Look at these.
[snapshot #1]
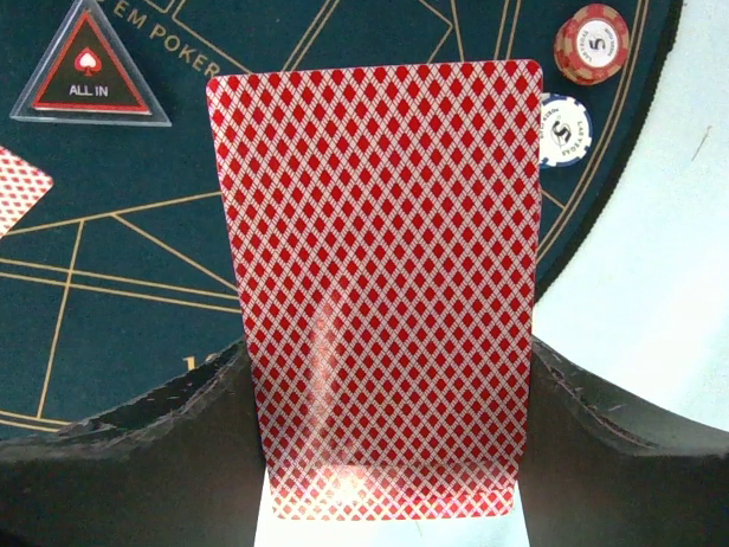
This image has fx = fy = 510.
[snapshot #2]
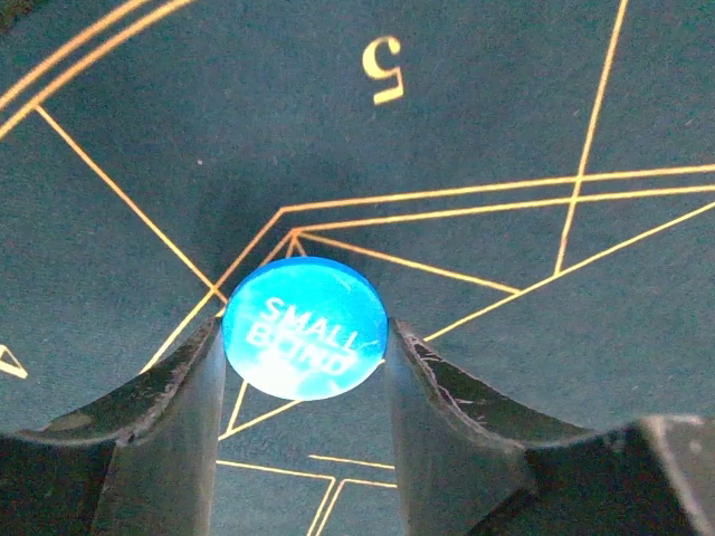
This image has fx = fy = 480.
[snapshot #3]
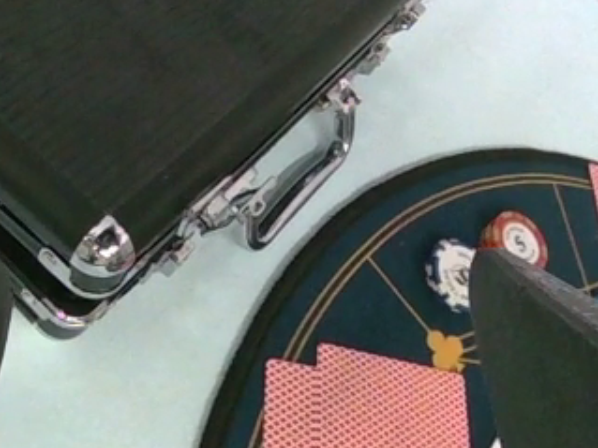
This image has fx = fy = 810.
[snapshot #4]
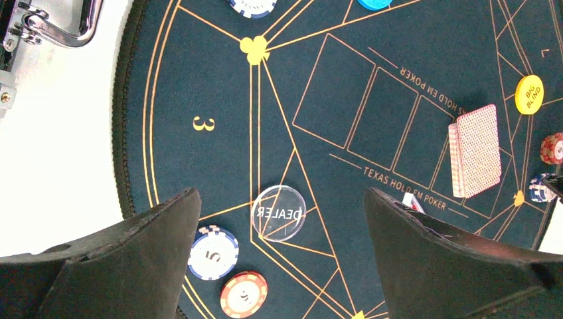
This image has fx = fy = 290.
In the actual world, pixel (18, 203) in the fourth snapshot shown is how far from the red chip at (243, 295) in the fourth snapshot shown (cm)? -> 17.6 centimetres
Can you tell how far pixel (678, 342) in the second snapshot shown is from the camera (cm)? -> 20.3 centimetres
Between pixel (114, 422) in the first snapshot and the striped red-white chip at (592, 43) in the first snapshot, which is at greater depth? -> the striped red-white chip at (592, 43) in the first snapshot
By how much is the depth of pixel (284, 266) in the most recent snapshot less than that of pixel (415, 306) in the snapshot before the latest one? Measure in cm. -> 16.4 centimetres
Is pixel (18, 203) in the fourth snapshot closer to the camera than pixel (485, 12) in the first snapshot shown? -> yep
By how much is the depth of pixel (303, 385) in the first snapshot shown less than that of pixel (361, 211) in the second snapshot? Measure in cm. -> 3.6 centimetres
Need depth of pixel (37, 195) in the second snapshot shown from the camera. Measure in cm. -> 12.8 centimetres
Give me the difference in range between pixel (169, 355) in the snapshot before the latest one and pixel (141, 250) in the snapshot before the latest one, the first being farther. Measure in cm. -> 8.5 centimetres
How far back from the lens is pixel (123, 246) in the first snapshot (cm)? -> 27.6 centimetres
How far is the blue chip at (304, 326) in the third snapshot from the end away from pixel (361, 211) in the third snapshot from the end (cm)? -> 4.0 centimetres
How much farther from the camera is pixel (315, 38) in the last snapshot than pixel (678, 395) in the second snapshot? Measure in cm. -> 3.3 centimetres
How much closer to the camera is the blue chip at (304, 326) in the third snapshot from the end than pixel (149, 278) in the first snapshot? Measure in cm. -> 14.0 centimetres
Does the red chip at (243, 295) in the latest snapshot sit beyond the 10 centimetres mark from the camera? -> yep
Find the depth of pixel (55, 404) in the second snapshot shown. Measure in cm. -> 15.7 centimetres
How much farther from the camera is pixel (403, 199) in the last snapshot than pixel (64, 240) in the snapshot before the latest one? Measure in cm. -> 5.4 centimetres
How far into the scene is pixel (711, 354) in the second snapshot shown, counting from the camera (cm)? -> 21.0 centimetres
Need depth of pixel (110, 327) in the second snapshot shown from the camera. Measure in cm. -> 15.0 centimetres
